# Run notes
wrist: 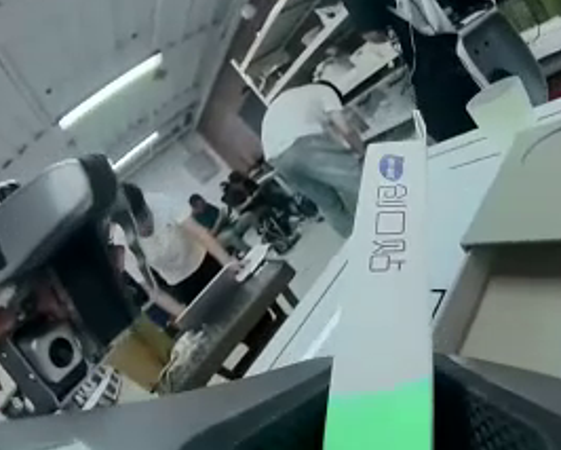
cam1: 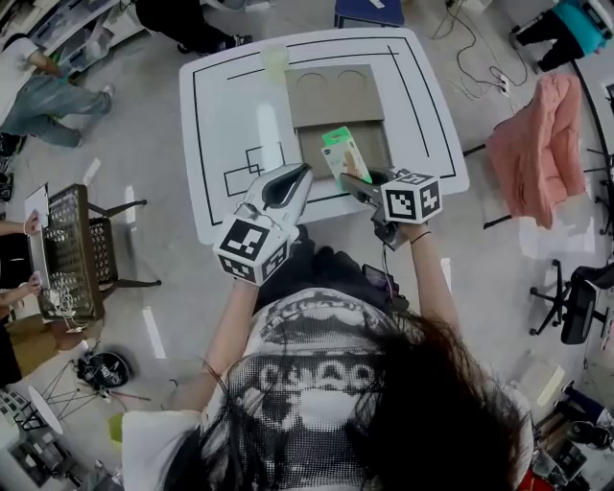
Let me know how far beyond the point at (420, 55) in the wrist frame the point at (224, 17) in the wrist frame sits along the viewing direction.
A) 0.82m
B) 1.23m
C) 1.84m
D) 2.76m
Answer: D
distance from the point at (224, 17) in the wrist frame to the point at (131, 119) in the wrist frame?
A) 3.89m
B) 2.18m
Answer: B
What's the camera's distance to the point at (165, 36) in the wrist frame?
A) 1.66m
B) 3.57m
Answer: B
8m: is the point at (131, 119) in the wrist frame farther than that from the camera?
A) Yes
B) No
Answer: B
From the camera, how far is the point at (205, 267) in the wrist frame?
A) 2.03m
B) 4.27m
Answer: A
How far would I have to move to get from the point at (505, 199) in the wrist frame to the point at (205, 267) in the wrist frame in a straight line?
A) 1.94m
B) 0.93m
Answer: A
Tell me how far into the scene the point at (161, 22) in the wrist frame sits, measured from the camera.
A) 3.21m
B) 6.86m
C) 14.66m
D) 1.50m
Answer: A
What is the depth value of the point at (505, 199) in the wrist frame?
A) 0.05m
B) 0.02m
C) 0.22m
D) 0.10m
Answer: C
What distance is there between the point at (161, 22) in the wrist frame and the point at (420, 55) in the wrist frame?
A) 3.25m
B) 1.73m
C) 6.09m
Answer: A
